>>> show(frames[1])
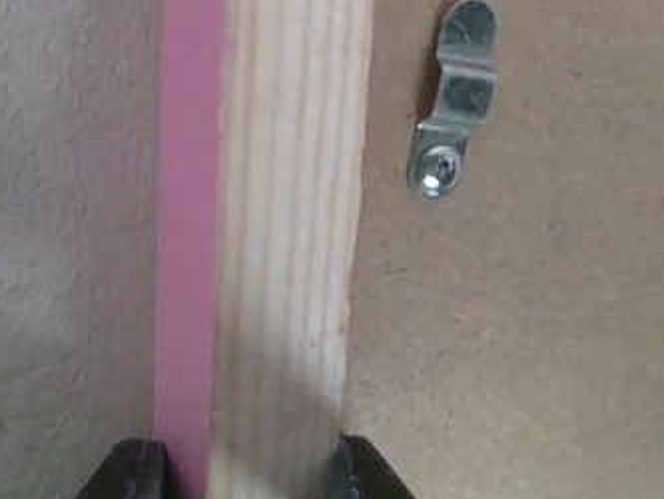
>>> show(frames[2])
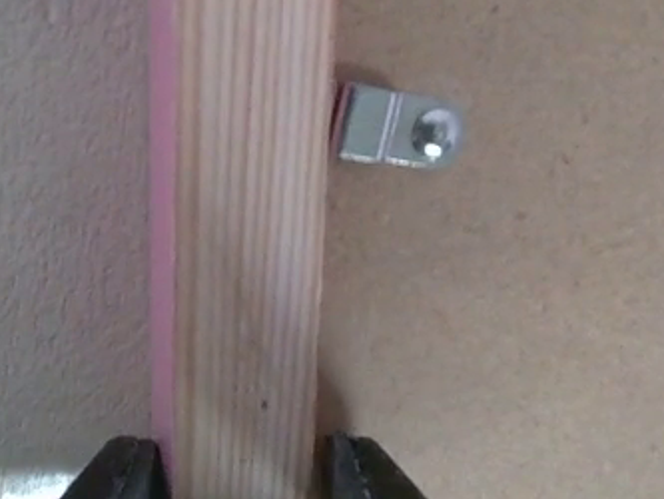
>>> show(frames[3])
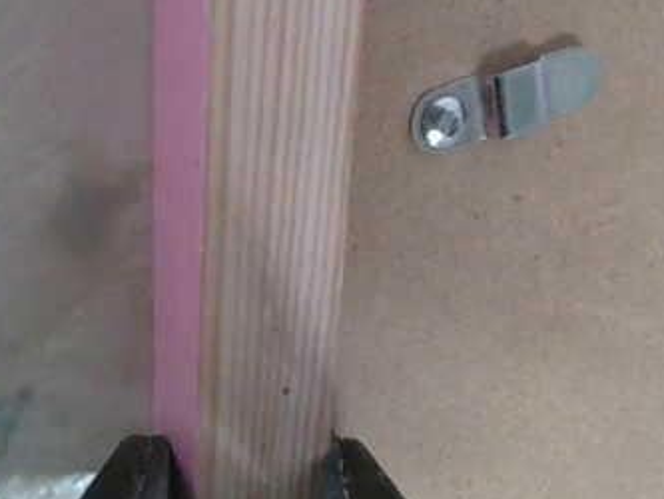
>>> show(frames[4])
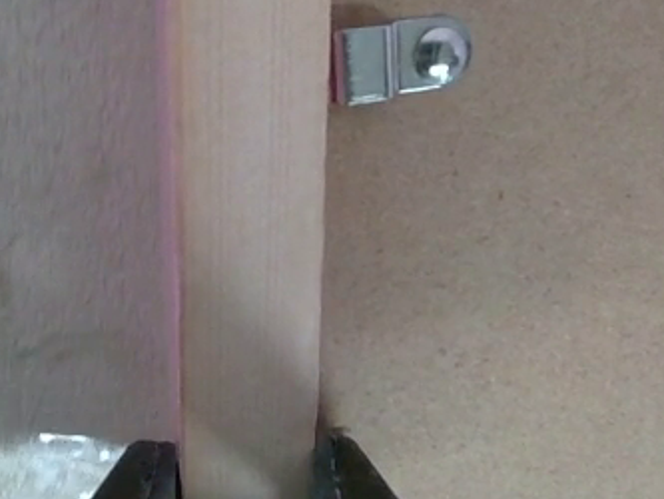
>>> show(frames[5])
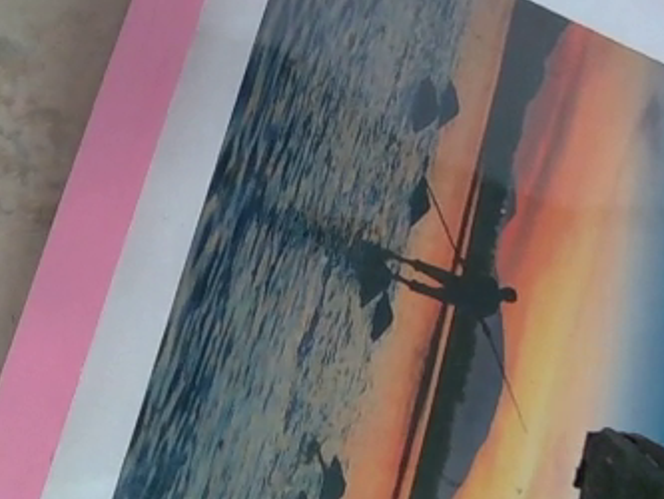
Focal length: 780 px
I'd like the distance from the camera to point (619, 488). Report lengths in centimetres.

Somewhere near 9.2 centimetres.

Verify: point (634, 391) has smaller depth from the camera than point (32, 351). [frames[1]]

no

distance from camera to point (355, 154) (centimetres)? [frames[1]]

Roughly 7.3 centimetres from the viewpoint.

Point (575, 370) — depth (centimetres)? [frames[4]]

10.7 centimetres or so.

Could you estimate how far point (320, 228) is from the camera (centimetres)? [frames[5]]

Around 25.5 centimetres.

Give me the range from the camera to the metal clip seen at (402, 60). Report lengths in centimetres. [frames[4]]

The camera is 8.3 centimetres from the metal clip seen at (402, 60).

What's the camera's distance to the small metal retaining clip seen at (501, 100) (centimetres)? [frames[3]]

Looks like 10.2 centimetres.

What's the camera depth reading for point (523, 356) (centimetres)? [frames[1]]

It's about 11.3 centimetres away.

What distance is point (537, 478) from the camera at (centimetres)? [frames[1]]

Point (537, 478) sits about 12.2 centimetres away.

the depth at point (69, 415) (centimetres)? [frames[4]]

About 9.9 centimetres from the camera.

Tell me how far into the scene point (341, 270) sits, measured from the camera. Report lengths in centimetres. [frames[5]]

25.6 centimetres.

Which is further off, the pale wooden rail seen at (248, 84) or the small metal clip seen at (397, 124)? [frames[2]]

I'd go with the small metal clip.

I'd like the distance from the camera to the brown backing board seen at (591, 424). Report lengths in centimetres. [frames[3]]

12.9 centimetres or so.

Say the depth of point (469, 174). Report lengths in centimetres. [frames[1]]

Maybe 9.7 centimetres.

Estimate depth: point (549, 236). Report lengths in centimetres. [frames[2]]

10.7 centimetres, roughly.

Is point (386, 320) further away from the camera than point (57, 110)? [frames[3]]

yes

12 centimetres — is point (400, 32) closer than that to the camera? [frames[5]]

no

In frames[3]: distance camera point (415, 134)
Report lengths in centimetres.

I'd say 9.9 centimetres.

